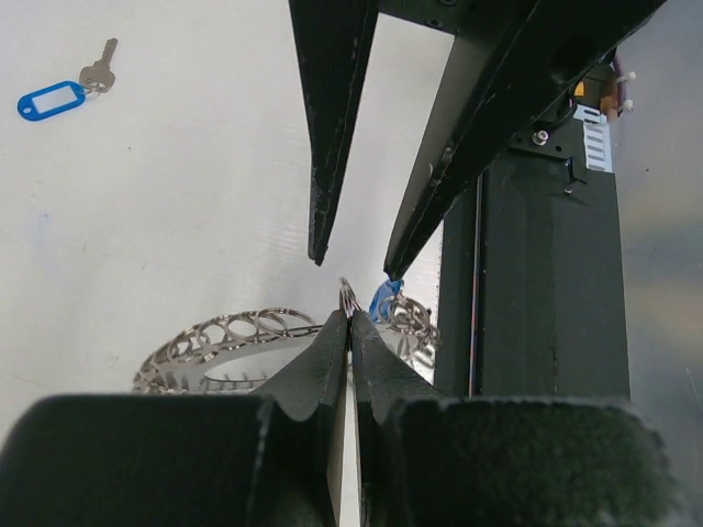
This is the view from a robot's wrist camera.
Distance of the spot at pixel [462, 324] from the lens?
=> 347 mm
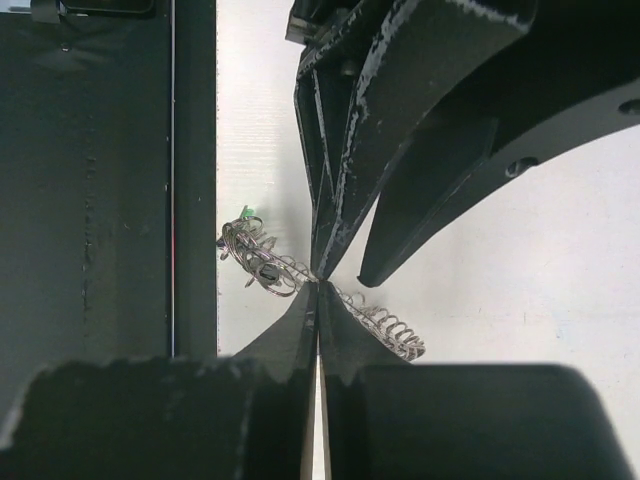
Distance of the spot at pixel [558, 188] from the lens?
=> 357 mm
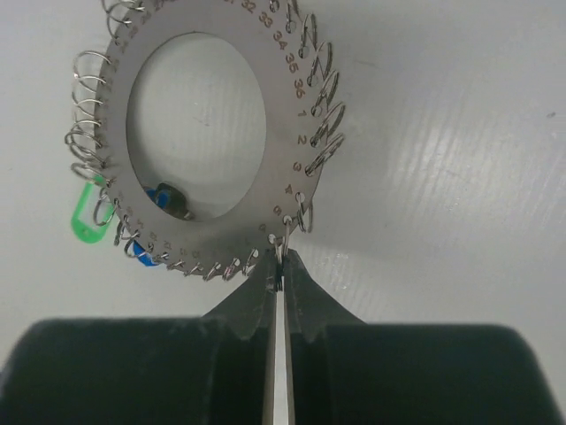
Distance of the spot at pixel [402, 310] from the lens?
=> 188 mm
